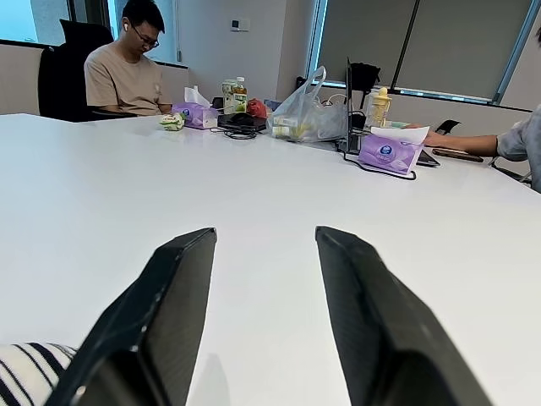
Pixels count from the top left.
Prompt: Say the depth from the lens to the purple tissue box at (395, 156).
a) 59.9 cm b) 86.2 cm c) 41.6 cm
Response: a

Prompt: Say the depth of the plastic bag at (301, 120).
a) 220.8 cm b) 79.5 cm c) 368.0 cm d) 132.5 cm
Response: b

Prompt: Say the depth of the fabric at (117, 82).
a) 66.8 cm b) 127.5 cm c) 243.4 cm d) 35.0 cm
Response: b

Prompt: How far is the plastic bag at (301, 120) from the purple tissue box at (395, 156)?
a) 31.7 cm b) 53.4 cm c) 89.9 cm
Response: a

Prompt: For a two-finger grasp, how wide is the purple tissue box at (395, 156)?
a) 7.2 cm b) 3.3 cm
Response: a

